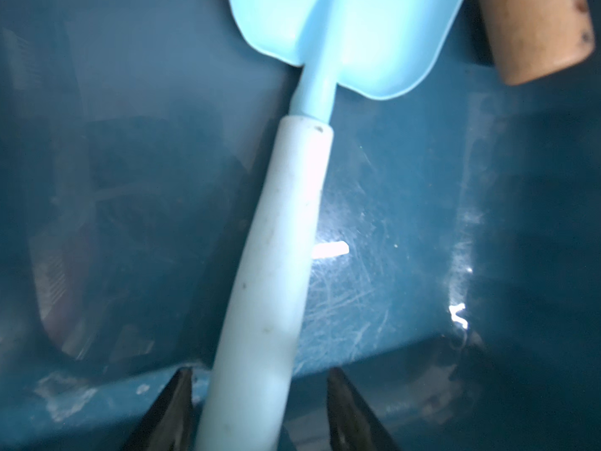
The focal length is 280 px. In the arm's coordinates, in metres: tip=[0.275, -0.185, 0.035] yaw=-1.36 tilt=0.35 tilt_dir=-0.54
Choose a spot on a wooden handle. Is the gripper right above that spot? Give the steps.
Wooden handle: at (533, 1)
Going straight down, the gripper lands at: (264, 357)
Gap right in the picture ≈ 0.084 m
Gap up in the picture ≈ 0.107 m
Picture right, in the arm's axes = (cos(yaw), sin(yaw)) = (cos(-1.36), sin(-1.36)) = (0.209, -0.978)
Picture up, in the arm's axes = (-sin(yaw), cos(yaw)) = (0.978, 0.209)
Move = gap right * picture right + gap up * picture up = 0.084 * (0.209, -0.978) + 0.107 * (0.978, 0.209) = (0.122, -0.060) m
Goal = tip + move = (0.275, -0.185) + (0.122, -0.060) = (0.397, -0.245) m
Length of the move = sqrt(0.122^2 + (-0.060)^2) = 0.136 m
Lined up (within 0.02 m)? 0.136 >= 0.02, so no
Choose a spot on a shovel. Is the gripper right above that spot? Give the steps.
Shovel: at (350, 15)
Going straight down, the gripper lands at: (264, 357)
Gap right in the picture ≈ 0.034 m
Gap up in the picture ≈ 0.105 m
Picture right, in the arm's axes = (cos(yaw), sin(yaw)) = (cos(-1.36), sin(-1.36)) = (0.209, -0.978)
Picture up, in the arm's axes = (-sin(yaw), cos(yaw)) = (0.978, 0.209)
Move = gap right * picture right + gap up * picture up = 0.034 * (0.209, -0.978) + 0.105 * (0.978, 0.209) = (0.110, -0.011) m
Goal = tip + move = (0.275, -0.185) + (0.110, -0.011) = (0.385, -0.196) m
Length of the move = sqrt(0.110^2 + (-0.011)^2) = 0.111 m
Lined up (within 0.02 m)? 0.111 >= 0.02, so no
